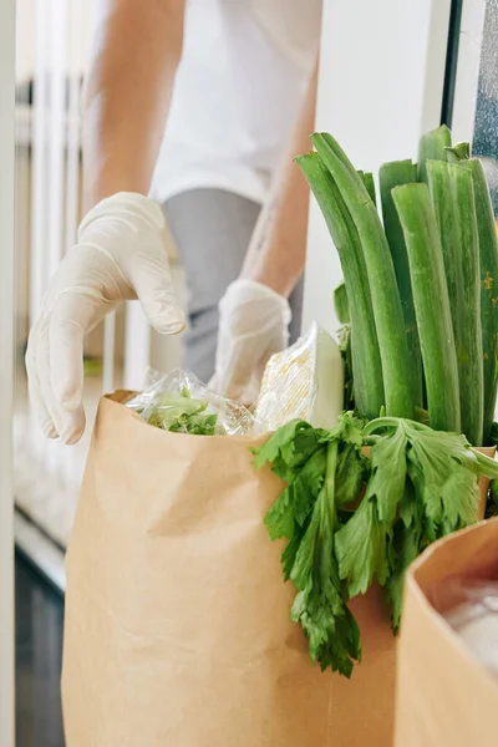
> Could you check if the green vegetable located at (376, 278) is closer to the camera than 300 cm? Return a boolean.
true
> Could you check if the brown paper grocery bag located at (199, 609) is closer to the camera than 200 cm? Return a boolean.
true
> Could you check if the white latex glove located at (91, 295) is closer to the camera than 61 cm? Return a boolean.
false
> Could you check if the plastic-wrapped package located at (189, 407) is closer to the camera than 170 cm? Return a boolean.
true
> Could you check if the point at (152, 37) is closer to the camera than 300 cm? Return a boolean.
true
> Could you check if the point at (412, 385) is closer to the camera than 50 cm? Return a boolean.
false
